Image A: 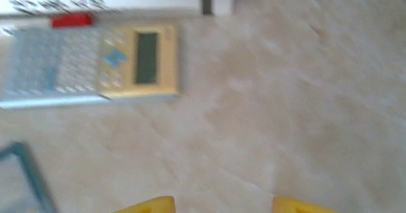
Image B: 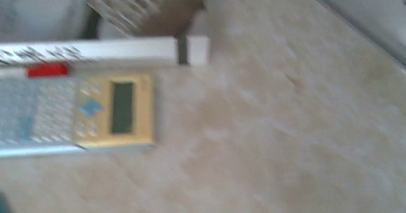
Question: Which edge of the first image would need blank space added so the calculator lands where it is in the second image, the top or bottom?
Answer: top

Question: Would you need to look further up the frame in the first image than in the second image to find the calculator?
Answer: yes

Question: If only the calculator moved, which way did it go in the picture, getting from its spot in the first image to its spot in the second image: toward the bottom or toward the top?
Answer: toward the bottom

